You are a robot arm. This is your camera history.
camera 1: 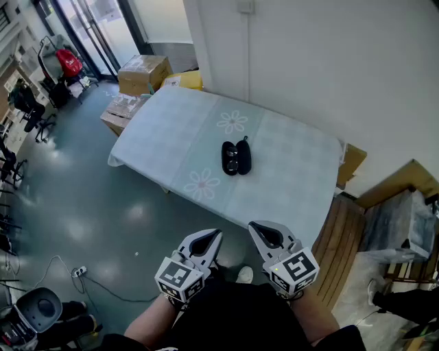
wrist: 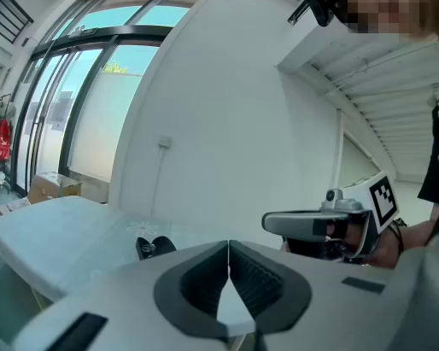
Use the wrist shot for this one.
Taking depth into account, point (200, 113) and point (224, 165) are 47.1 cm apart.
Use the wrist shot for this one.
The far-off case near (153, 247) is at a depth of 42.6 cm.
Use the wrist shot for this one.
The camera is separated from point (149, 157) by 93.9 cm.
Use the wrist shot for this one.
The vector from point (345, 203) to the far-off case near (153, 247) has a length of 56.7 cm.
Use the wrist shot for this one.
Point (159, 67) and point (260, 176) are 133.0 cm apart.
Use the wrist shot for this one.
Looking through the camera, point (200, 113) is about 98.8 cm away.
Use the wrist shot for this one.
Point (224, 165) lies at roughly 104.4 cm from the camera.
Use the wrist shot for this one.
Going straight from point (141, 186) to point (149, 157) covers 23.6 cm.
